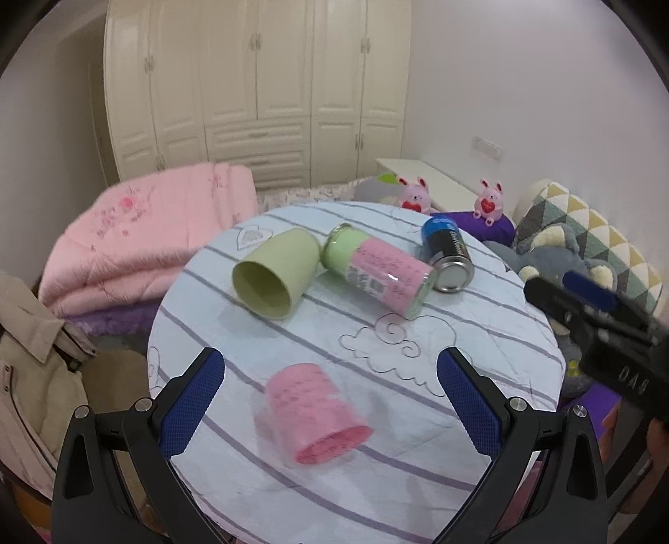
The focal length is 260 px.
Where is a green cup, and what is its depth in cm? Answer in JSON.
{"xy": [284, 261], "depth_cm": 26.3}
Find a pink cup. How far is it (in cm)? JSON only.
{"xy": [317, 427], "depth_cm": 14.4}
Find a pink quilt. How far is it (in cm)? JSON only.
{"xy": [124, 252], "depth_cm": 62.2}
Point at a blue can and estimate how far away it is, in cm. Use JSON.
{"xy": [444, 246], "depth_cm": 31.3}
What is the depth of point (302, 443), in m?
0.139
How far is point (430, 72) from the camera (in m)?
1.312
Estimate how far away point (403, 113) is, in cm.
177.5
